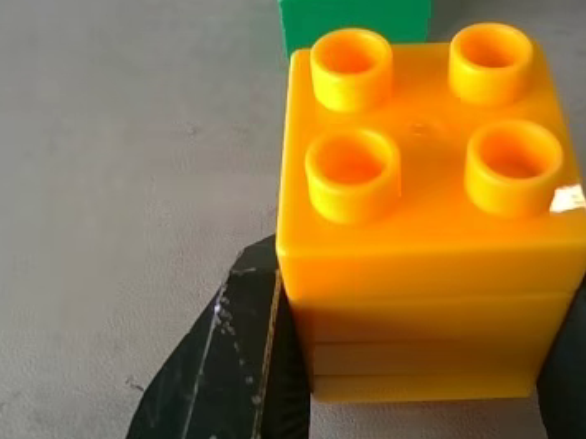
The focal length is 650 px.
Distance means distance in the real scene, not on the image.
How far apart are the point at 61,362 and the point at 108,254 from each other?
2.0 centimetres

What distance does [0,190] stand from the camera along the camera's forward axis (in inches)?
5.07

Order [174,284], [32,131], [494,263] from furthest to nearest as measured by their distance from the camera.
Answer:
[32,131] → [174,284] → [494,263]

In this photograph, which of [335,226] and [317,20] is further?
[317,20]

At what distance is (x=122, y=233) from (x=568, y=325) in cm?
7.7

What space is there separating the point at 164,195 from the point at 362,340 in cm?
5.7

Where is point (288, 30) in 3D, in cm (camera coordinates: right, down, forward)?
(-0.1, -4.1, 14.0)

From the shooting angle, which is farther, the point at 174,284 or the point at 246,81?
the point at 246,81

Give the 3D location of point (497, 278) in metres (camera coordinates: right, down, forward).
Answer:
(0.022, 0.006, 0.068)

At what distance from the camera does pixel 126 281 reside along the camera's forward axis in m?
0.112

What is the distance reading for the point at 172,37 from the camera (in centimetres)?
15.1

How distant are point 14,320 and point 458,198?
0.258 ft

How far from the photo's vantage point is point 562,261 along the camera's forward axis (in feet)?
0.216

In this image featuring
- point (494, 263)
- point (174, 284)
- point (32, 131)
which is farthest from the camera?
point (32, 131)

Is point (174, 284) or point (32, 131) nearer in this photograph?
point (174, 284)

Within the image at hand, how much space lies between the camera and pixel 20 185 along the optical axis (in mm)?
129

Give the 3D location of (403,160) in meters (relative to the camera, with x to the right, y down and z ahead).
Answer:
(0.012, -0.006, 0.071)

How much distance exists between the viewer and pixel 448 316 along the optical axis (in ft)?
0.243

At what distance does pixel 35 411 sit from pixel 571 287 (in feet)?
0.258

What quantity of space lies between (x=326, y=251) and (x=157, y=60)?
0.095m

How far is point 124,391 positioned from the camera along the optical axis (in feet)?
0.323

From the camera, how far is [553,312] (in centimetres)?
7.3

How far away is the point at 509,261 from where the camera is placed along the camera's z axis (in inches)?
2.59
